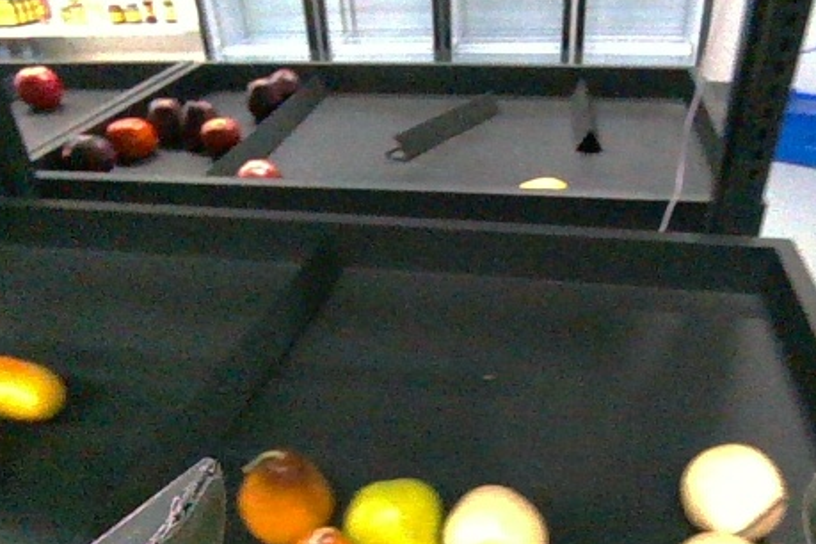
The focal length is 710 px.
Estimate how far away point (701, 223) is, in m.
0.941
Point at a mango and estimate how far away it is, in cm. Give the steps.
Pixel: (11, 388)
Edge pixels: (5, 419), (17, 358)
Size in the image = sqrt((17 - 5)^2 + (419 - 358)^2) = 62 px
Actual size: about 6.6 cm
Distance from the camera = focal length * actual size / size in the image = 710 * 6.6 / 62 = 75.6 cm
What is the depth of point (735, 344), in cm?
82.0
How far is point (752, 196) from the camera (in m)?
0.897
